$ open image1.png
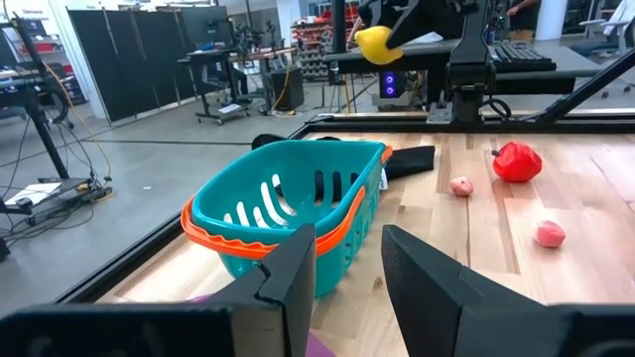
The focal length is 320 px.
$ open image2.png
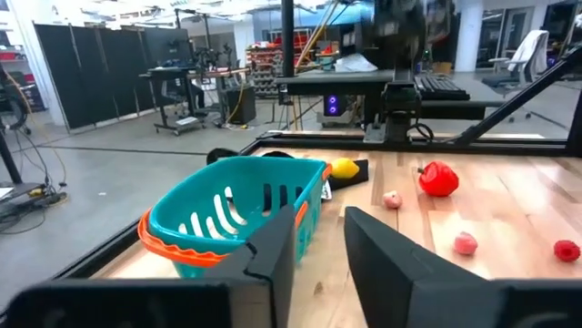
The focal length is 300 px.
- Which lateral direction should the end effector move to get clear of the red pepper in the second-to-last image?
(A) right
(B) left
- B
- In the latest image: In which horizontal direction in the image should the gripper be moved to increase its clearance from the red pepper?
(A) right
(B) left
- B
